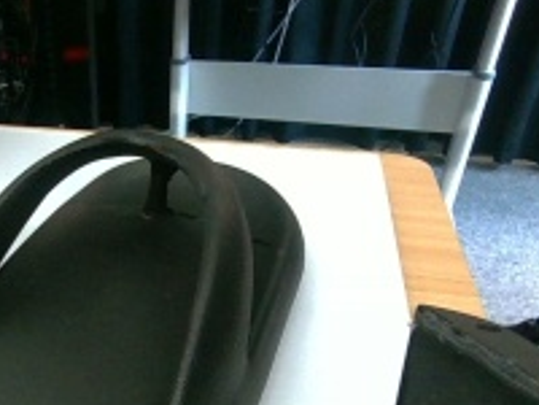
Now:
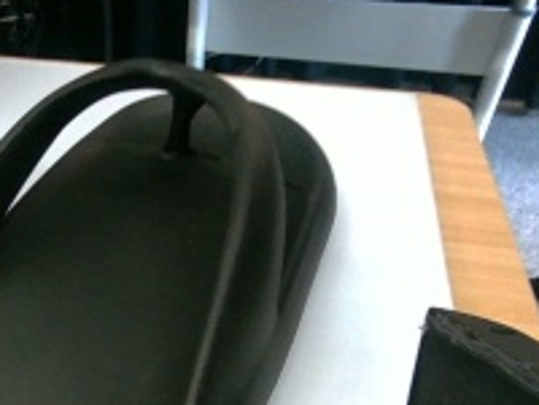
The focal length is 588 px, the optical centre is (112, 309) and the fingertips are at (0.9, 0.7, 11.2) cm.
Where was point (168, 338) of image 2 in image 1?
[146, 386]
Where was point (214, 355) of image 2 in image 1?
[187, 397]
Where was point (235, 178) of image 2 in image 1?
[205, 233]
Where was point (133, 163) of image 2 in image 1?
[114, 223]
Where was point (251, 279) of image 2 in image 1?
[222, 327]
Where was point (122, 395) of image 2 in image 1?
out of view
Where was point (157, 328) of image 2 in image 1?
[136, 376]
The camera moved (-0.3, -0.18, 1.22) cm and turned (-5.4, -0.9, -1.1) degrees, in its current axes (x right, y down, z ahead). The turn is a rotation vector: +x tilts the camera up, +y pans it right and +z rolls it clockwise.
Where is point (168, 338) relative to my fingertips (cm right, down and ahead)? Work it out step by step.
Same point in image 1: (146, 386)
Lens distortion: small
With the camera's turn undone = (146, 386) rotated by (5.4, 0.9, 1.1) degrees = (154, 331)
Parallax in x = 154 - 168 = -14 px
Pixels from centre = 154 - 112 = 42 px
Depth = (focal length * move right - pixels from centre * move ahead) / parallax = (588 * (-0.3) - 42 * 1.22) / (-14) = (-176.4 - 51.24) / (-14) = -227.64 / (-14) = 16.3 cm
Right of the camera = (x - centre x) * depth / focal length = (168 - 112) * 16.3 / 588 = 1.6 cm
Down from the camera = (y - centre y) * depth / focal length = (338 - 309) * 16.3 / 588 = 0.8 cm
From the fingertips = (right, down, depth) - fingertips = (1.6, 0.8, 16.3) - (0.9, 0.7, 11.2) = (0.7, 0.1, 5.1) cm
Between the fingers? no
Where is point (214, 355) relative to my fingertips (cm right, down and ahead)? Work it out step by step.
Same point in image 1: (187, 397)
Lens distortion: small
With the camera's turn undone = (187, 397) rotated by (5.4, 0.9, 1.1) degrees = (194, 343)
Parallax in x = 194 - 214 = -20 px
Pixels from centre = 194 - 112 = 82 px
Depth = (focal length * move right - pixels from centre * move ahead) / parallax = (588 * (-0.3) - 82 * 1.22) / (-20) = (-176.4 - 100.04) / (-20) = -276.44 / (-20) = 13.8 cm
Right of the camera = (x - centre x) * depth / focal length = (214 - 112) * 13.8 / 588 = 2.4 cm
Down from the camera = (y - centre y) * depth / focal length = (355 - 309) * 13.8 / 588 = 1.1 cm
From the fingertips = (right, down, depth) - fingertips = (2.4, 1.1, 13.8) - (0.9, 0.7, 11.2) = (1.5, 0.4, 2.6) cm
Between the fingers? no
